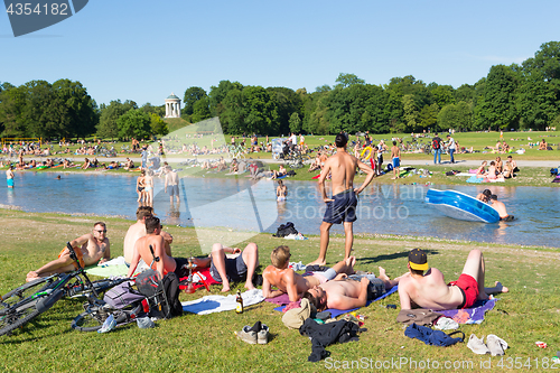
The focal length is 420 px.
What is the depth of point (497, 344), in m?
4.201
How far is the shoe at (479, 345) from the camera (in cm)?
423.2
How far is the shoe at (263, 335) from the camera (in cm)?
455.5
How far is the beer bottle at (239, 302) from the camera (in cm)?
549.4
